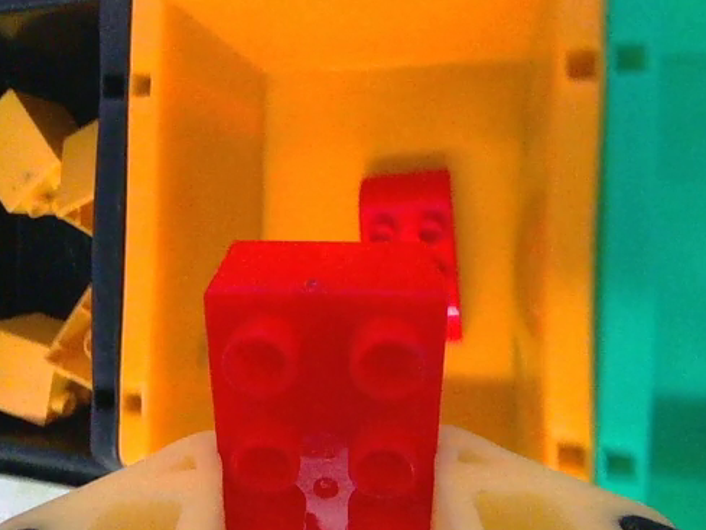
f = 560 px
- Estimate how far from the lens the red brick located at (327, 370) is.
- 74 mm
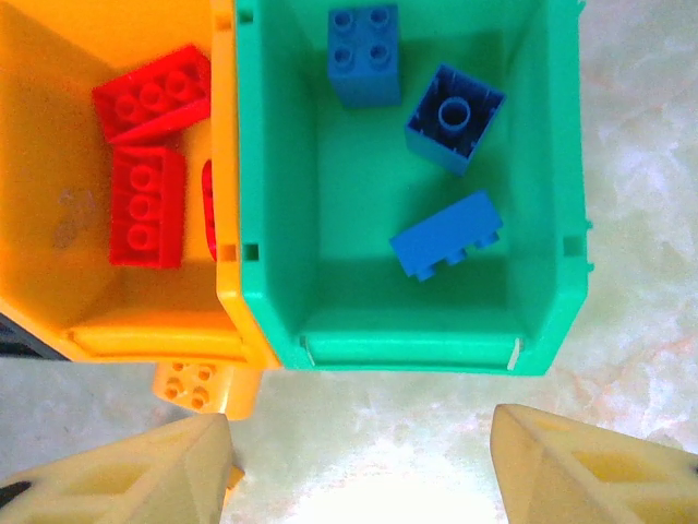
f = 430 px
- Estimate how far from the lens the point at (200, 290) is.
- 245 mm
